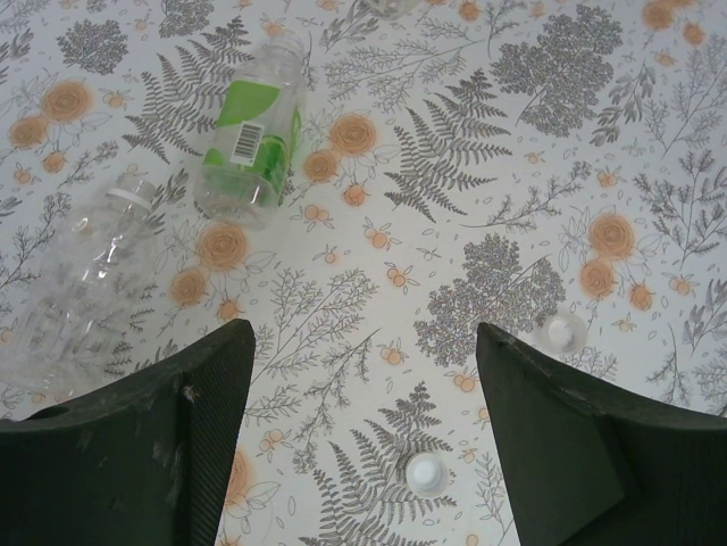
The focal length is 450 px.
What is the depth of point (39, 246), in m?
0.35
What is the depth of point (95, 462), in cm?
6.6
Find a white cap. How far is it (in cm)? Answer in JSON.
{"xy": [428, 472], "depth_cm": 32.4}
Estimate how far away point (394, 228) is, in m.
0.37
